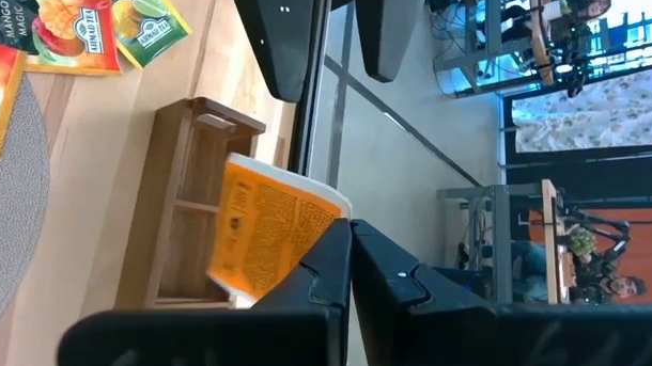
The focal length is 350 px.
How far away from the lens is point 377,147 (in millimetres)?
2278

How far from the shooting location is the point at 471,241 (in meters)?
3.057

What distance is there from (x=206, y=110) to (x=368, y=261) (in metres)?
0.235

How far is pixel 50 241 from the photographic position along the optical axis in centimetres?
23.7

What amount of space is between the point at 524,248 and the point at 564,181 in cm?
162.2

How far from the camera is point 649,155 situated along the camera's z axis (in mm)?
3406

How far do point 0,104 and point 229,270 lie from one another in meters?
0.204

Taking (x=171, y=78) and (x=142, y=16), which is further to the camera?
(x=171, y=78)

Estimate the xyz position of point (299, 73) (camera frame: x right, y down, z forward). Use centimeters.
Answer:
(-0.9, -3.8, 12.1)

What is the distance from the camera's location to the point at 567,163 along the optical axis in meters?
3.816

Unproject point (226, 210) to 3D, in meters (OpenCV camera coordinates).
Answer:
(-0.041, 0.011, 0.143)

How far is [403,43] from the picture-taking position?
92 millimetres

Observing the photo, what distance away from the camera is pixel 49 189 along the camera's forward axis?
0.238 meters

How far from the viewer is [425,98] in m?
2.958

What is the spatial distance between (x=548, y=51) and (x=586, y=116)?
1.164m

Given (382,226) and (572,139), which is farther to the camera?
(572,139)

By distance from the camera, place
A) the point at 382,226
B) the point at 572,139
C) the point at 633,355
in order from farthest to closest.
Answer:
the point at 572,139 → the point at 382,226 → the point at 633,355

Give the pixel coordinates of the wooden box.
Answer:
(201,203)
